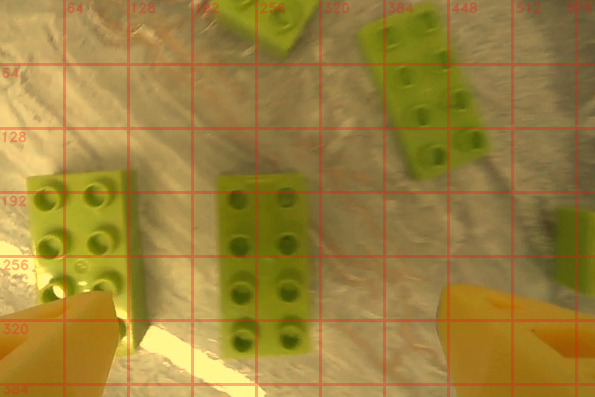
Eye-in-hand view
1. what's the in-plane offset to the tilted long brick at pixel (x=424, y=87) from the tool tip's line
Right: 2.2 inches, up: 1.1 inches
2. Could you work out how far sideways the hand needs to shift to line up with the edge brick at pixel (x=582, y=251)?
Right: 4.6 inches
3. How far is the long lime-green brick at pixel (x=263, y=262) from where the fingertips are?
Around 1.9 inches
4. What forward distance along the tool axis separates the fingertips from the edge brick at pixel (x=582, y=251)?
Around 2.1 inches
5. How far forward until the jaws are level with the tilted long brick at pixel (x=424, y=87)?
Around 3.1 inches
